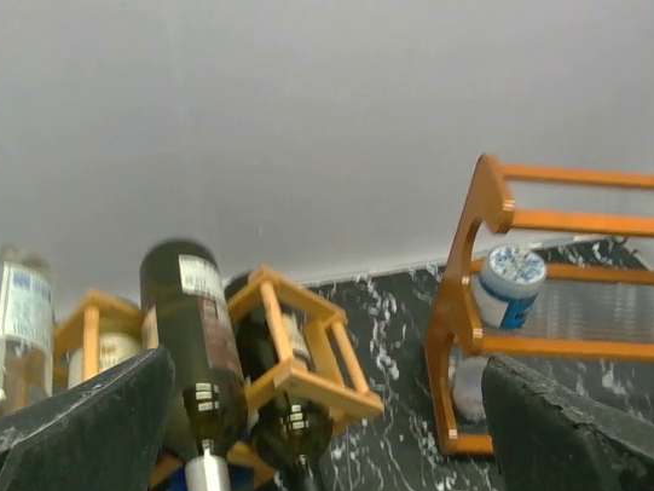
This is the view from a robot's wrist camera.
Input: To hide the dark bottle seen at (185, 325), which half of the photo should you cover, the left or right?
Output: Left
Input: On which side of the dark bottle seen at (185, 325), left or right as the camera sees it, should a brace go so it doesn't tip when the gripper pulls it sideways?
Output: Right
